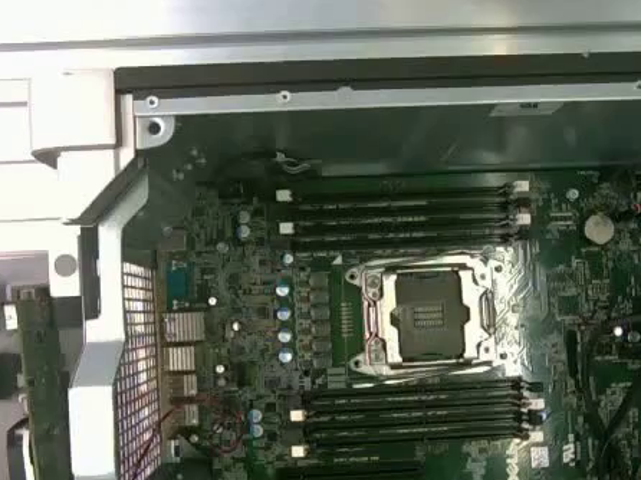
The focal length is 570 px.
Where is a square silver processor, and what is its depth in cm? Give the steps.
Pixel: (430, 314)
Edges: (364, 318), (494, 311)
Size in the image = √((494 − 364)² + (318 − 311)²) = 130 px
Physical size ≈ 8.3 cm
Depth = focal length × physical size ÷ size in the image = 570 × 8.3 ÷ 130 = 36.4 cm
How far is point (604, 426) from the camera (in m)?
0.360
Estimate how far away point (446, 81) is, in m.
0.216
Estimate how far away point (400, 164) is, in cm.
35.0
